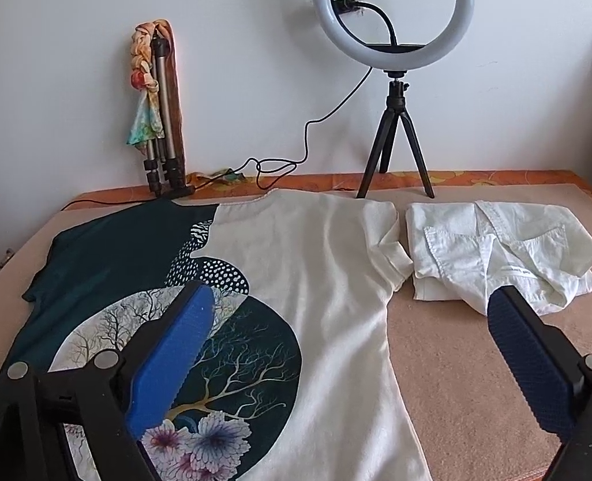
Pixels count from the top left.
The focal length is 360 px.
**Question:** Looking at this photo, is the big T-shirt near column 322, row 285 farther from the camera than the point at column 241, row 183?
a: Yes
b: No
**Answer:** b

**Question:** Say the depth of the bed near column 499, row 410.
a: 35.1 centimetres
b: 16.6 centimetres
c: 51.0 centimetres
d: 24.1 centimetres
**Answer:** d

**Question:** Distance of the point at column 571, row 363 from the lens?
a: 13.2 centimetres
b: 6.2 centimetres
**Answer:** b

**Question:** Report the depth value at the point at column 476, row 115.
a: 61.4 centimetres
b: 117.4 centimetres
**Answer:** a

